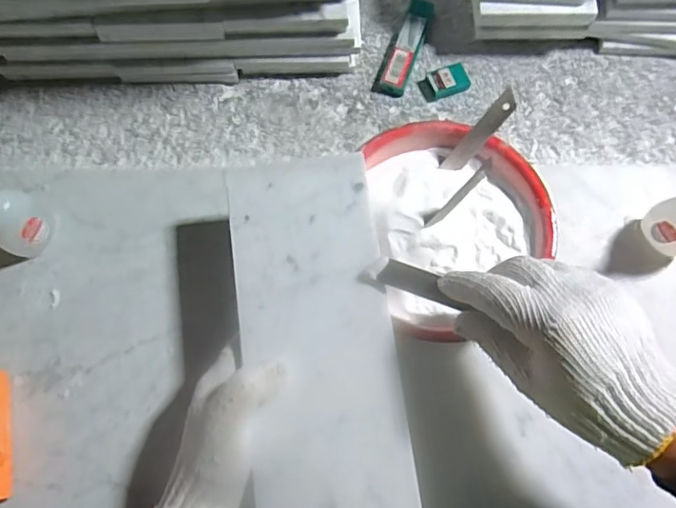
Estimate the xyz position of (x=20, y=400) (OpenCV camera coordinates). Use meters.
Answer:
(-0.237, 0.110, 0.412)

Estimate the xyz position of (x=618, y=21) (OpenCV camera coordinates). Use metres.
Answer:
(0.252, -0.207, 0.487)

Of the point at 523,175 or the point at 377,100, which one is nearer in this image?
the point at 523,175

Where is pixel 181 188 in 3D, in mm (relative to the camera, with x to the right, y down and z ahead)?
(-130, -53, 465)

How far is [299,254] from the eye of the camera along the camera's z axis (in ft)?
1.25

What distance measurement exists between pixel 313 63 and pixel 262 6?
0.07 metres

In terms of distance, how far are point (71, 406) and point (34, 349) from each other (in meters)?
0.05

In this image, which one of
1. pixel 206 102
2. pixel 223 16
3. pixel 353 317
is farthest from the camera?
pixel 206 102

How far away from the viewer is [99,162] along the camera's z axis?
1.582ft

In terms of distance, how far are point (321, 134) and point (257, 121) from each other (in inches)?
2.31

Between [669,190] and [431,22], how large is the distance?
0.26 meters

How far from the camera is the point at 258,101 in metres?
0.50

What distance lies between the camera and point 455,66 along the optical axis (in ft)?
1.62

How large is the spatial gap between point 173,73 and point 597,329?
41.1cm

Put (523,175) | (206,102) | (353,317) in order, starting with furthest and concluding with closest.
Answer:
(206,102) > (523,175) > (353,317)

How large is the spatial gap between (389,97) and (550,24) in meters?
0.15

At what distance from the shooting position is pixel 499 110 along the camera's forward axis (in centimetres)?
39.4

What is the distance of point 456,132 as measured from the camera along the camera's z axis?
0.42 meters

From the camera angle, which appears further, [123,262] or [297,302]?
[123,262]

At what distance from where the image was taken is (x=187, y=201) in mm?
462

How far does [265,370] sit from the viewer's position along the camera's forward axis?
13.29 inches

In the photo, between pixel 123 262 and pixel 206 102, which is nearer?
pixel 123 262

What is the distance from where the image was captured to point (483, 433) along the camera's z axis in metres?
0.39
